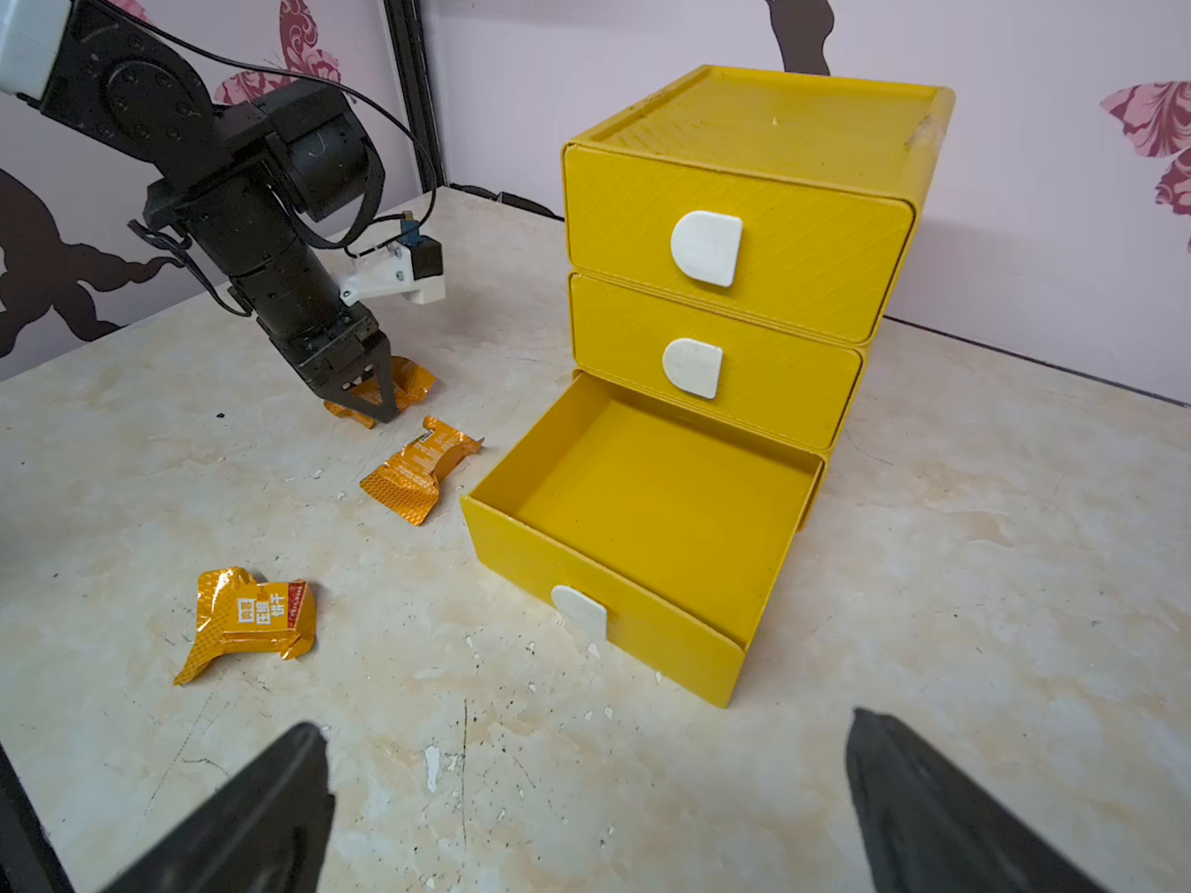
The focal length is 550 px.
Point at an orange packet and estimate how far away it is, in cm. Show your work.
Pixel: (252, 616)
Edges: (227, 568), (246, 651)
Span in the image = √((246 − 227)² + (651 − 568)²) = 85 px
Real span ≈ 5.6 cm
Depth = focal length × real span ÷ span in the image = 550 × 5.6 ÷ 85 = 36.2 cm
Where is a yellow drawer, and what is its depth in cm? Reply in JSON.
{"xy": [640, 505], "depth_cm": 41.6}
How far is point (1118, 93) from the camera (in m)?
0.449
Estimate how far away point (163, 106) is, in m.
0.293
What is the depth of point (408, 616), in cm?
35.6
